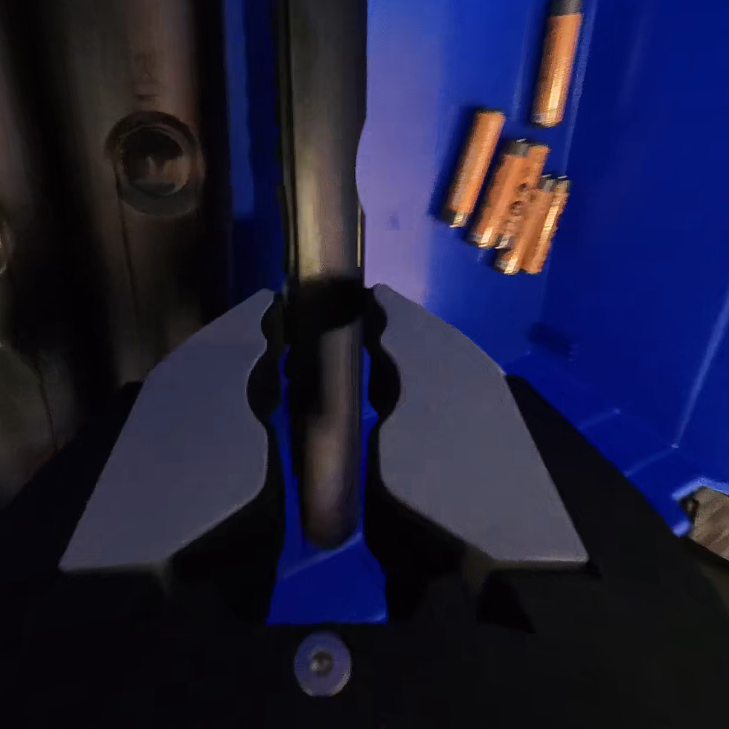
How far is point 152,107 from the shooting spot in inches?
3.99

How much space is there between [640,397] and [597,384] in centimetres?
2.0

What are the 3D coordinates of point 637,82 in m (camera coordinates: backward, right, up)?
(-0.181, 0.101, 0.107)

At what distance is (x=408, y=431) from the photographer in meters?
0.086

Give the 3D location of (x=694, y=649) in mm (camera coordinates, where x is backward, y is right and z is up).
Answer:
(-61, 37, -31)

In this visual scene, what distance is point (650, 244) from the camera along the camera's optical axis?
20.1cm

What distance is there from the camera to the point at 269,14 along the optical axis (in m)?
0.126

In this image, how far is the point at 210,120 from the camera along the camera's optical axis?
0.112 meters

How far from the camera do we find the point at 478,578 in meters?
0.067

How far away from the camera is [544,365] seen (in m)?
0.262

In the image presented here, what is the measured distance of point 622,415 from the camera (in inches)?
9.29

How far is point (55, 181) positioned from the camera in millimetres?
108

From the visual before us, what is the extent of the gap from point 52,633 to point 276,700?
28 millimetres

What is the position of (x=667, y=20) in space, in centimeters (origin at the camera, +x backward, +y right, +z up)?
(-16.6, 10.4, 12.0)
